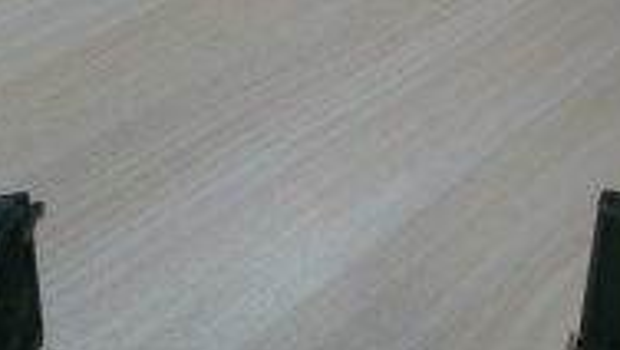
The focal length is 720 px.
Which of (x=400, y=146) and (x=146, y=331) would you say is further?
(x=400, y=146)

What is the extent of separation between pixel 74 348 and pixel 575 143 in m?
0.127

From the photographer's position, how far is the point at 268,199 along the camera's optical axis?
15.2cm

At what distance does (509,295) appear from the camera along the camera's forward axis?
0.497ft

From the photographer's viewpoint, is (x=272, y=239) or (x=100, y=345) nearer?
(x=100, y=345)

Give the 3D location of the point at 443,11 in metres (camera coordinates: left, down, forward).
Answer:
(-0.036, -0.045, 0.199)

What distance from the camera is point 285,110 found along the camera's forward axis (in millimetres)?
167

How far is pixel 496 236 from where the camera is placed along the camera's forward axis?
0.160 metres

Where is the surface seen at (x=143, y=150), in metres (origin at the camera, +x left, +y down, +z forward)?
(0.036, -0.005, 0.152)

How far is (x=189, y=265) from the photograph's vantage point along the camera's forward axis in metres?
0.139

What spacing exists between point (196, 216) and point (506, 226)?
0.069 m

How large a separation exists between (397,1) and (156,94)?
0.245 feet

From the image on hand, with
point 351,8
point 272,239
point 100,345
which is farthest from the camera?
point 351,8

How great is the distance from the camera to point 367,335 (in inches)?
5.48

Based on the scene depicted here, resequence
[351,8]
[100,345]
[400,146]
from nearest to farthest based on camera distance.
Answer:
[100,345] < [400,146] < [351,8]

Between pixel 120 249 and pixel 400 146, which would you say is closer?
pixel 120 249

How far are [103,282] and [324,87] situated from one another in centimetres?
7.2

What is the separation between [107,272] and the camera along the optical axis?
13.4 cm

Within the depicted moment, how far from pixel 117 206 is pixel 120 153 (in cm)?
1.3

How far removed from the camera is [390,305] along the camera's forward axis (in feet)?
0.473

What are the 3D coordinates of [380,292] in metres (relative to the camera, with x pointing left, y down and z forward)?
(-0.014, 0.024, 0.145)

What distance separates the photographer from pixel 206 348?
0.130 m
